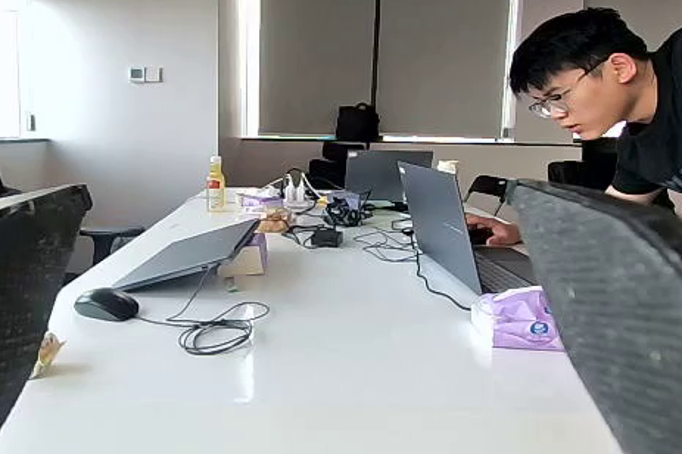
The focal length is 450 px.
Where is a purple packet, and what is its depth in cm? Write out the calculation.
Pixel: (513, 319)
Endpoints: (517, 289), (517, 348)
Span in the image = 348 - 289 = 59 px
Physical span ~ 8.0 cm
Depth = focal length * physical span / span in the image = 450 * 8.0 / 59 = 61.0 cm
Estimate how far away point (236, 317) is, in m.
0.710
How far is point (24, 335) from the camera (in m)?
0.072
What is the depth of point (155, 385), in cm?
52.0
